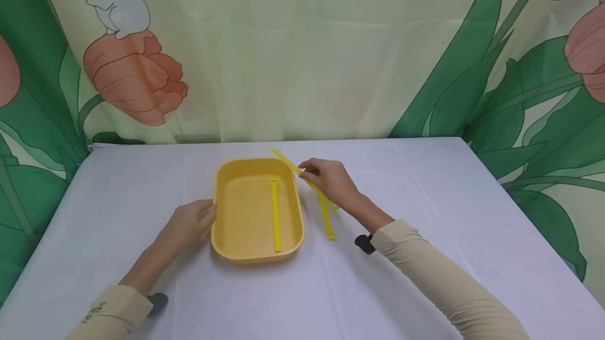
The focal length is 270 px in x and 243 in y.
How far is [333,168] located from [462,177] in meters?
0.39

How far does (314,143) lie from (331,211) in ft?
0.99

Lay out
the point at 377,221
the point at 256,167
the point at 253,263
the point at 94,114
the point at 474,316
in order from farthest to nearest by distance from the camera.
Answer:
the point at 94,114
the point at 256,167
the point at 253,263
the point at 377,221
the point at 474,316

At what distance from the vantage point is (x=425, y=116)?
0.74 meters

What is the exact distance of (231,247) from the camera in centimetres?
51.0

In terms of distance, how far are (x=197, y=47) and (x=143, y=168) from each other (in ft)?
1.08

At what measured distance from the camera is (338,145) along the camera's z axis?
0.78m

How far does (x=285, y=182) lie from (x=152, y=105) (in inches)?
14.32

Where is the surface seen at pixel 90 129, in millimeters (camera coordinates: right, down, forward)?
(-542, -113, 651)

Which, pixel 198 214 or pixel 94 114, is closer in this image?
pixel 198 214

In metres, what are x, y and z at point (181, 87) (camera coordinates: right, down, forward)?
(-0.284, -0.214, 0.612)

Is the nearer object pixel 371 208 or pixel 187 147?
pixel 371 208

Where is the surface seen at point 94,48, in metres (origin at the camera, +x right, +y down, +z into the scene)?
(-0.382, -0.247, 0.463)

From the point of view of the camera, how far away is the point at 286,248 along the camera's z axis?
521mm

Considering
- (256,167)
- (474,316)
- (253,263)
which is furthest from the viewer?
(256,167)

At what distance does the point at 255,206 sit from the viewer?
1.894 feet

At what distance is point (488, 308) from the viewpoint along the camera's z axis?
0.32 m

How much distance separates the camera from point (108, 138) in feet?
2.27

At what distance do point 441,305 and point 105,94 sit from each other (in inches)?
28.66

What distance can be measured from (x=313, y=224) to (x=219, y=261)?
20.2 centimetres

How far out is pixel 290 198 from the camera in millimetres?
592

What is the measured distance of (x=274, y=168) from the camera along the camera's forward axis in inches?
22.55

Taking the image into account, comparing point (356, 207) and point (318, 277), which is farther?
point (318, 277)
